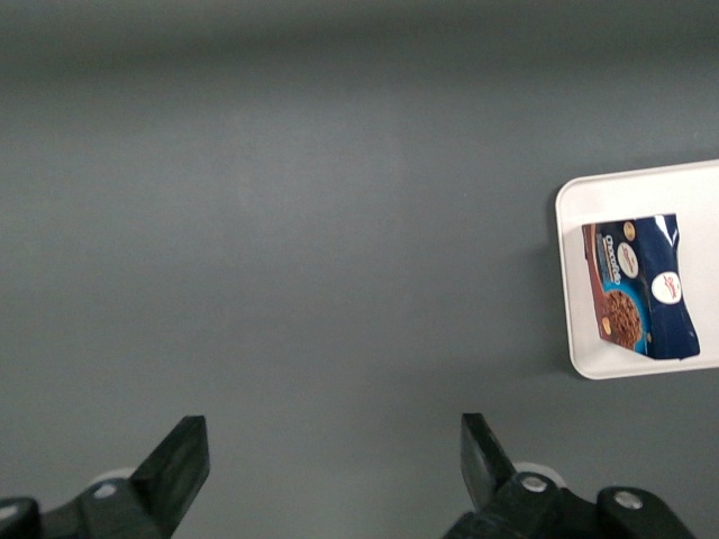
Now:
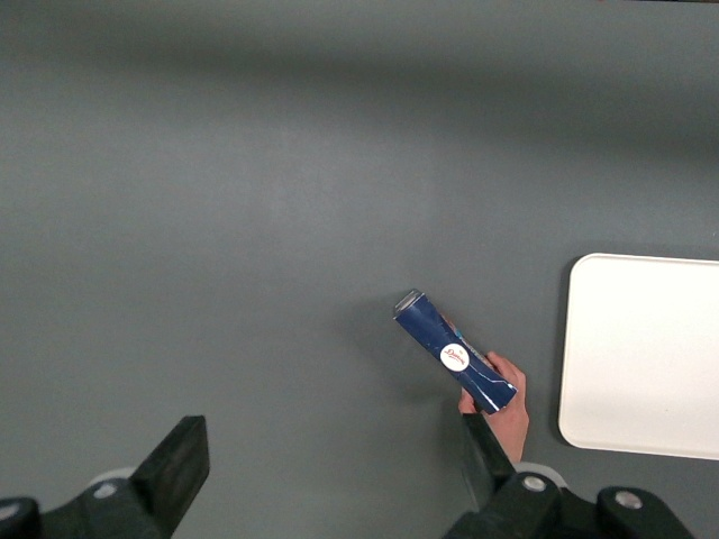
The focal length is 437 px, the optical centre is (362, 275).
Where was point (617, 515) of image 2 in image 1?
on the gripper
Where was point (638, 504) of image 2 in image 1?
on the gripper
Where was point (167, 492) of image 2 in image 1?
on the gripper
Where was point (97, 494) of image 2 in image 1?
on the gripper
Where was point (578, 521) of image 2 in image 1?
on the gripper
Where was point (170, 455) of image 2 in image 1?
on the gripper
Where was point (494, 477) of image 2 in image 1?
on the gripper
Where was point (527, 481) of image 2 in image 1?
on the gripper
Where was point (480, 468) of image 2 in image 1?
on the gripper
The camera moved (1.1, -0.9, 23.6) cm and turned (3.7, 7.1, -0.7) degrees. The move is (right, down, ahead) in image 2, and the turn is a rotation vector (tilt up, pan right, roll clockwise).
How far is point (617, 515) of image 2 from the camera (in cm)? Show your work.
In image 1: it moves with the camera, so can't triangulate
Depth by eye: about 8.9 cm
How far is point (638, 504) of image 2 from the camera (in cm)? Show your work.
In image 1: it moves with the camera, so can't triangulate
Depth by eye: about 9.2 cm
